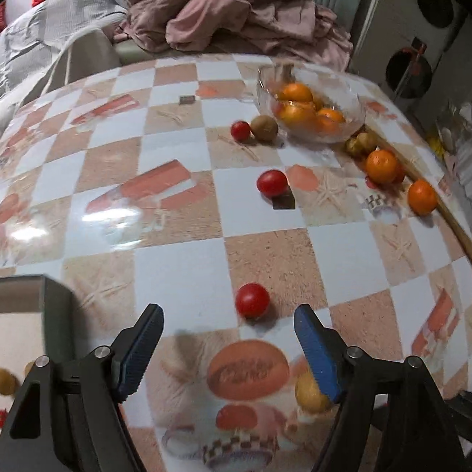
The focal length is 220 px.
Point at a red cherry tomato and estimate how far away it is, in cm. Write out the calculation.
Pixel: (252, 300)
Endpoints: (235, 301), (270, 301)
Size in the image = 270 - 235 = 35 px
True size ≈ 2.1 cm
Distance from the camera = focal length · true size / size in the image = 220 · 2.1 / 35 = 13.2 cm
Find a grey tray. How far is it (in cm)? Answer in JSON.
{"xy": [44, 290], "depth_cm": 10.3}
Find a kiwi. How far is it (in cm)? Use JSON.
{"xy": [264, 128], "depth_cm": 18.8}
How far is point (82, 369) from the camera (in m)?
0.058
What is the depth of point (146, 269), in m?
0.148
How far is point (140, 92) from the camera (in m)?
0.239
